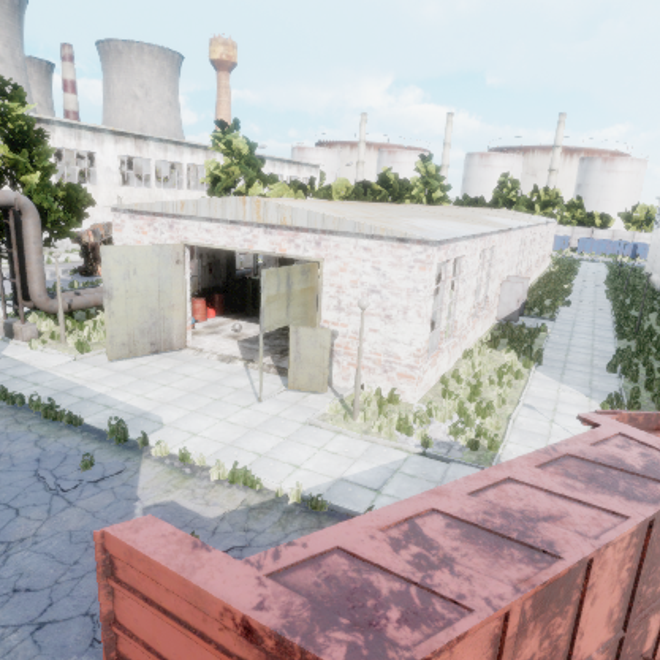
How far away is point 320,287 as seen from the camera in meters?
16.1

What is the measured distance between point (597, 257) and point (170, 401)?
70242 mm

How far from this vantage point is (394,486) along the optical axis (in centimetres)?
1095

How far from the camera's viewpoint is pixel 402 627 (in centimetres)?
356

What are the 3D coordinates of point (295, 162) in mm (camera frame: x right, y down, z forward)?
(-4479, -22413, 68215)

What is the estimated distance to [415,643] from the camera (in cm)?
343

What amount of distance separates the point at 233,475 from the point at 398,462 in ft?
12.6

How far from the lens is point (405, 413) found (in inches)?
542

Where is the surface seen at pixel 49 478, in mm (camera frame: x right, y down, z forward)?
(-5703, 3050, 10742)

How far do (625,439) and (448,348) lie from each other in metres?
11.6

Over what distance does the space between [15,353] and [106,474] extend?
9.73 meters

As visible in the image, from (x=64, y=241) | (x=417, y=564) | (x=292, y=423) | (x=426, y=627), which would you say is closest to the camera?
(x=426, y=627)

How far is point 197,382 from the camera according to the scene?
16.4 metres

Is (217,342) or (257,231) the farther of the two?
(217,342)

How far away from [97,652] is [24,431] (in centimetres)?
756

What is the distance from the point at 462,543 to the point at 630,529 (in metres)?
1.72

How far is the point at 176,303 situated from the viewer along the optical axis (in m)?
18.7

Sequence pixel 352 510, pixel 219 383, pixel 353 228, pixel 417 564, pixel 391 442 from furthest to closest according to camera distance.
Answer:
pixel 219 383, pixel 353 228, pixel 391 442, pixel 352 510, pixel 417 564

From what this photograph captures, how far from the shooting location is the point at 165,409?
14311mm

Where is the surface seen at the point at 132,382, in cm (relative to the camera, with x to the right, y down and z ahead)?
(-608, 162, 1611)

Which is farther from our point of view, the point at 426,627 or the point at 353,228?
the point at 353,228

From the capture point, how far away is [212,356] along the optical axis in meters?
18.7

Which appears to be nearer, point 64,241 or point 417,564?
point 417,564
